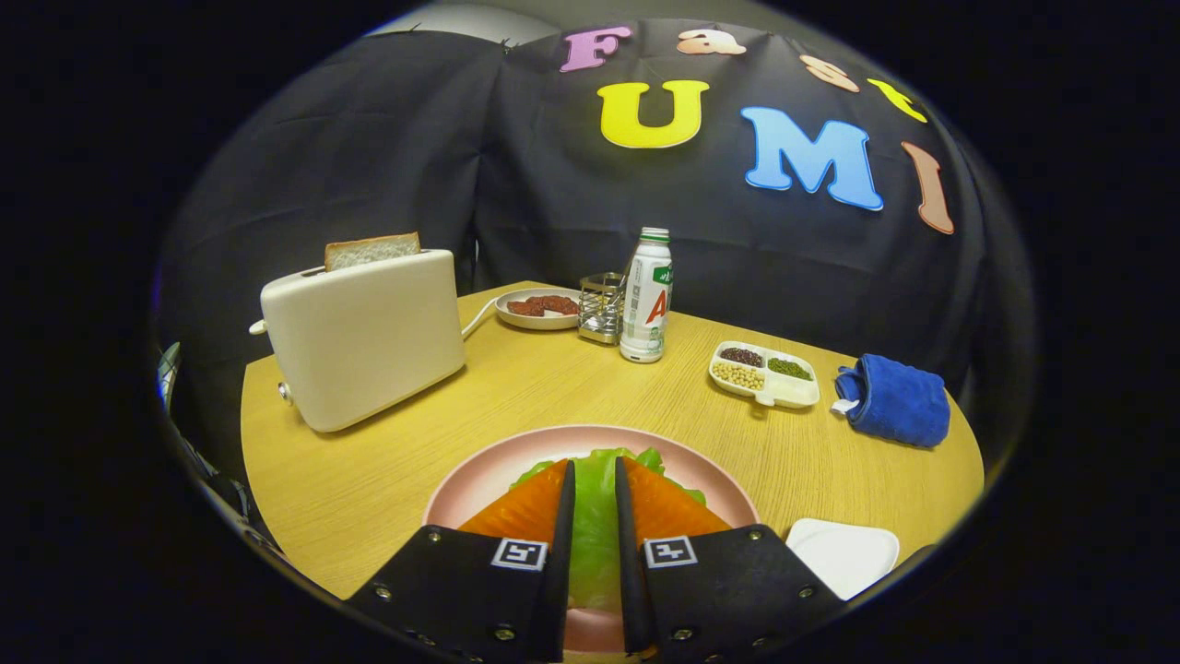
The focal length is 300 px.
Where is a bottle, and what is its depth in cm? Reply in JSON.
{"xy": [649, 273], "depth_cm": 37.0}
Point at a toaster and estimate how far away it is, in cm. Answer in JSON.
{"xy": [358, 324], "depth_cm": 21.0}
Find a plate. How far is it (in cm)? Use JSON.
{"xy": [477, 482], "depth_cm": 18.0}
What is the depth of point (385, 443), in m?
0.224
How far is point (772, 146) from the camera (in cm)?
46.2
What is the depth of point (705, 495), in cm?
18.1
